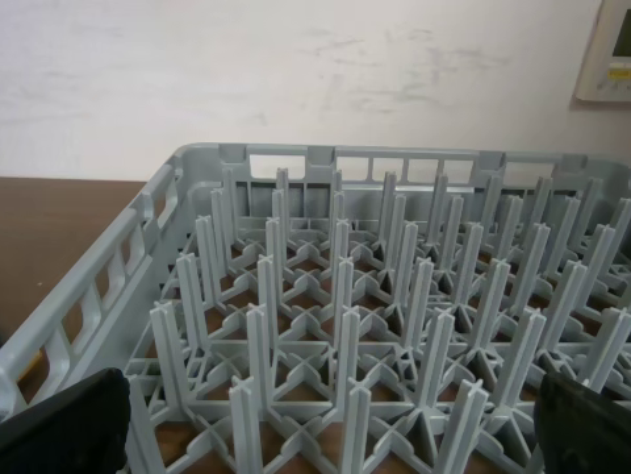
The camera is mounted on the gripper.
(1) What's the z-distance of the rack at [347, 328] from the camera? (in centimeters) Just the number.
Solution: 24.5
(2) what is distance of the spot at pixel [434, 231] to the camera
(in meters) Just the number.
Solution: 0.459
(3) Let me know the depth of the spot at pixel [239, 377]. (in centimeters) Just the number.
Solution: 29.5
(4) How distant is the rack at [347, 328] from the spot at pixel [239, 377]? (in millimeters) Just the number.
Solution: 97
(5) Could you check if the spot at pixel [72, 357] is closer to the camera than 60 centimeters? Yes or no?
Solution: yes
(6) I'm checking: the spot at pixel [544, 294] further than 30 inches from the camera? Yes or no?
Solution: no
